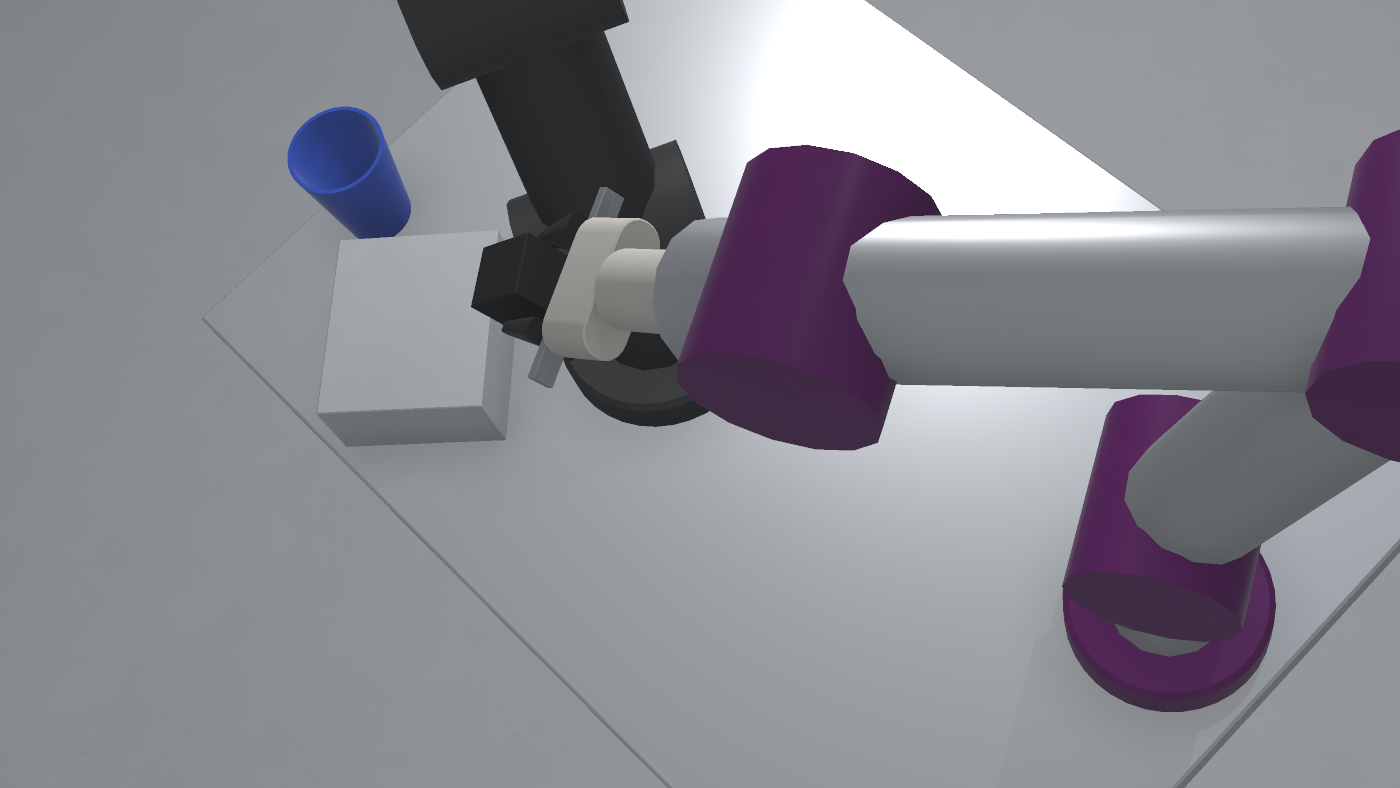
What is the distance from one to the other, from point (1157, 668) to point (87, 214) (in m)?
1.592

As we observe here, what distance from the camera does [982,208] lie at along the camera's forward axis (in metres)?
1.409

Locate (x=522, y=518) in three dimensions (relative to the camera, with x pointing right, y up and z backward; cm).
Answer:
(-12.5, -8.8, -137.9)

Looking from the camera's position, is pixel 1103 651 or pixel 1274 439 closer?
pixel 1274 439

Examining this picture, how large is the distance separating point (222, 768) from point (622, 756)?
428 mm

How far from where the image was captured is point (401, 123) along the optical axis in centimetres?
232.9

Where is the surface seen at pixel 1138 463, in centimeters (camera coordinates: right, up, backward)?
(23.8, -3.8, -106.2)

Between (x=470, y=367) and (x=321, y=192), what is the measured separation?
177 mm

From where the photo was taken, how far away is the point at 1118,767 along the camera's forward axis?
122.6 cm

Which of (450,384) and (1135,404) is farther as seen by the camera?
(450,384)

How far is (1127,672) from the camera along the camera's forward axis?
1214mm

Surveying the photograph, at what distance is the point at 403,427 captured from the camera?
4.569ft

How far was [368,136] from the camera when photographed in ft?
4.796

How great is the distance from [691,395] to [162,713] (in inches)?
52.16

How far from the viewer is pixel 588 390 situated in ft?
4.508

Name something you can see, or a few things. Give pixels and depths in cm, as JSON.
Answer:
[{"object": "box", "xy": [413, 344], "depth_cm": 138.4}, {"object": "cube", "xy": [517, 278], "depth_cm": 105.6}]

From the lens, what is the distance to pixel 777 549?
133.1 cm

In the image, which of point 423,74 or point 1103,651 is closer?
point 1103,651
